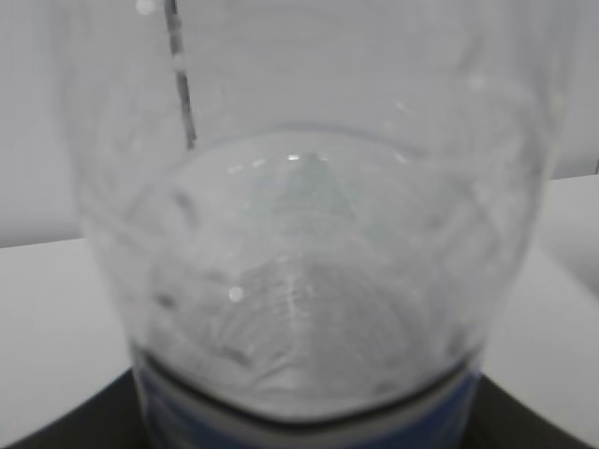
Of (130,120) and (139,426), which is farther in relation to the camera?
(130,120)

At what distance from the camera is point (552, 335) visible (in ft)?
0.935

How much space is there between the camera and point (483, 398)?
0.261 ft

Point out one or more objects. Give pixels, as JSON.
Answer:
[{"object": "clear bottle", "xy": [309, 244]}]

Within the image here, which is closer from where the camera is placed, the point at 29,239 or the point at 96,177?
the point at 96,177

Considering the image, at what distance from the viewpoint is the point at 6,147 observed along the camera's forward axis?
353mm

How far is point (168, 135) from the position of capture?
0.347 metres

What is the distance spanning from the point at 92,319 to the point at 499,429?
0.291m

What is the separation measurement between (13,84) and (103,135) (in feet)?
0.241

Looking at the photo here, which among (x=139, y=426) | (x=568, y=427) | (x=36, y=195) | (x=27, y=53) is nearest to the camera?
(x=139, y=426)

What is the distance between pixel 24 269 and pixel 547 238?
16.14 inches

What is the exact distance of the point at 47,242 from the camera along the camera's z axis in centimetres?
38.5

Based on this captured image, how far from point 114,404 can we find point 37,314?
0.280 m

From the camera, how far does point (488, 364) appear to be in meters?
0.268

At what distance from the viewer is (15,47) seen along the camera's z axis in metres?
0.320

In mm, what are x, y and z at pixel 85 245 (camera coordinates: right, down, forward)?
(-175, 30, 379)

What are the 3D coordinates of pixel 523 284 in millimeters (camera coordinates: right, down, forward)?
(158, 53, 327)

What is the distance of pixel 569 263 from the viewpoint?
0.345 m
